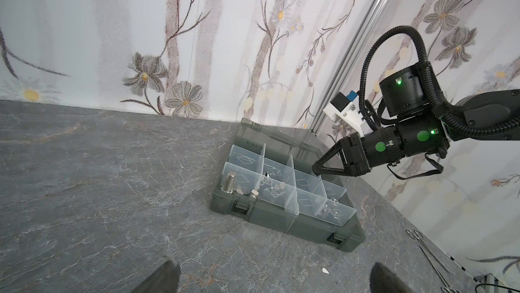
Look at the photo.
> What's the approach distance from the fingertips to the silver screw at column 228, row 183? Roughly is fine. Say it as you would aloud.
Twenty-three centimetres.
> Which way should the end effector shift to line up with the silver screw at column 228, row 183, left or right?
Left.
